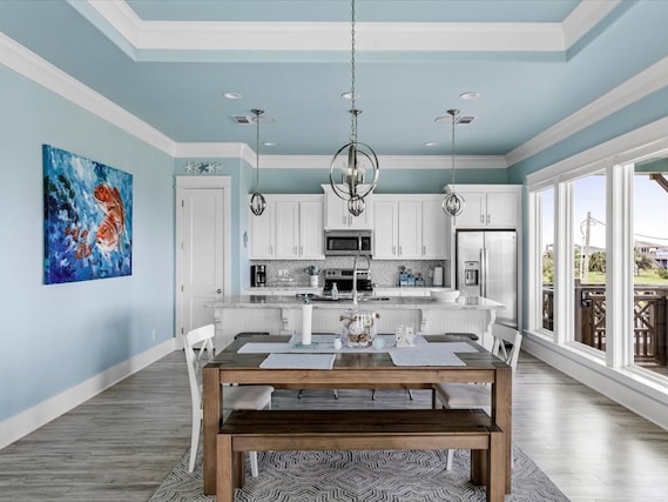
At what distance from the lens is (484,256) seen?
6338 mm

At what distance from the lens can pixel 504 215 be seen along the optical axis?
6.48m

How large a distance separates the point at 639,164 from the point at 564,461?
8.76 ft

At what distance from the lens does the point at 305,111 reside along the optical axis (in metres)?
4.75

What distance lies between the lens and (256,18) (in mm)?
3334

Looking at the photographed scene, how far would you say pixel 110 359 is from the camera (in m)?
4.72

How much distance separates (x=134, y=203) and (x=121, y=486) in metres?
3.26

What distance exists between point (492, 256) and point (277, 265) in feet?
10.3

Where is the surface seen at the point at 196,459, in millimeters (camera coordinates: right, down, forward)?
(-892, 1352, 3074)

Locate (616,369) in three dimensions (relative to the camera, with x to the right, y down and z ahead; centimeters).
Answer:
(254, 107, 414)

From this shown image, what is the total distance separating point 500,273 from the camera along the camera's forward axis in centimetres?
636

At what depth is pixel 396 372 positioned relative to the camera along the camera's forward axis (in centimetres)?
245

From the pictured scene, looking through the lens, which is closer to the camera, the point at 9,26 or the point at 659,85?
the point at 9,26

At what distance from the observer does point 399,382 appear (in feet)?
8.10

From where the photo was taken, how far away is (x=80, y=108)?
414 centimetres

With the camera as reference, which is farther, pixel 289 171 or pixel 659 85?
pixel 289 171

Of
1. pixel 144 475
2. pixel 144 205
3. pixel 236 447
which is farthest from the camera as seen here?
pixel 144 205

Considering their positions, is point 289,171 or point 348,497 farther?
point 289,171

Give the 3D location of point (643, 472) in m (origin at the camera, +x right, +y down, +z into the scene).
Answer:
(1.91, 1.36, 2.84)

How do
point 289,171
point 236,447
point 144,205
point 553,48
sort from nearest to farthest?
point 236,447 < point 553,48 < point 144,205 < point 289,171

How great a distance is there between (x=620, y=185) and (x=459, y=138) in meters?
2.17

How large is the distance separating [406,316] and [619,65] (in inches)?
105

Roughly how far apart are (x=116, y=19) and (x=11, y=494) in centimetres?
297
